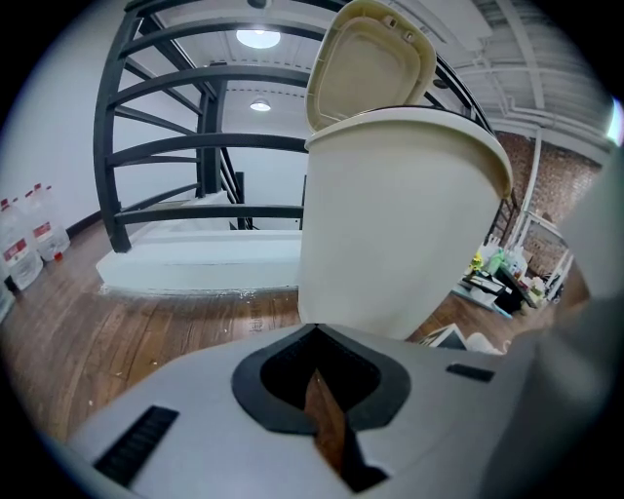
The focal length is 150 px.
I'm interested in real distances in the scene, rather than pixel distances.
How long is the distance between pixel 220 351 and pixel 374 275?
121mm

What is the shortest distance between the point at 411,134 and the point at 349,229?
88 mm

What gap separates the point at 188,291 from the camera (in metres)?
0.35

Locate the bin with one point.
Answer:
(389, 214)

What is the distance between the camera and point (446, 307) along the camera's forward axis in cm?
35.8

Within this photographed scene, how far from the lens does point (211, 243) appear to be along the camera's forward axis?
42.5 centimetres

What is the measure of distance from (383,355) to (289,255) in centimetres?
37.5

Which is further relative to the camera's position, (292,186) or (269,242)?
(292,186)

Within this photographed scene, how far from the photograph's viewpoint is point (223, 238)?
0.47 m

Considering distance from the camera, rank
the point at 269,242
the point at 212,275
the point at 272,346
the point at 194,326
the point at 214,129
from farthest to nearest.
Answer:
1. the point at 214,129
2. the point at 269,242
3. the point at 212,275
4. the point at 194,326
5. the point at 272,346

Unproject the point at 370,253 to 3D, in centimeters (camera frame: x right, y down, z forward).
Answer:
(4.8, 0.2, 12.1)

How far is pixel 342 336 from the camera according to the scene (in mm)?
86

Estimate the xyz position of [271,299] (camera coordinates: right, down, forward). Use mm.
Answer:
(-116, 134, 388)

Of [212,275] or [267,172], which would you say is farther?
[267,172]

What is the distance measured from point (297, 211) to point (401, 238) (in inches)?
12.83

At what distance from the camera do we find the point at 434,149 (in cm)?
6.2

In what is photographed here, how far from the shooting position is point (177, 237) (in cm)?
42.4

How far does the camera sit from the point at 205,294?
362mm
